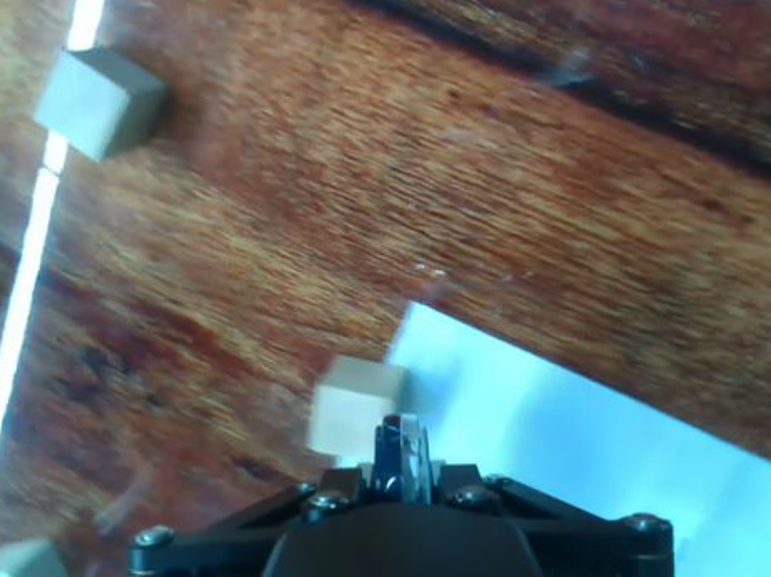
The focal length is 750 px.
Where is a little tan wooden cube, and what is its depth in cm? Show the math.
Pixel: (362, 386)
Edge pixels: (346, 456), (365, 361)
Span in the image = √((365 - 346)² + (456 - 361)²) = 97 px
Physical span ≈ 3.9 cm
Depth = focal length × physical span / span in the image = 750 × 3.9 / 97 = 30.2 cm
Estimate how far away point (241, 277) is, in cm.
32.0
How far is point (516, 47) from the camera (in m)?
0.275
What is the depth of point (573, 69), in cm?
27.4
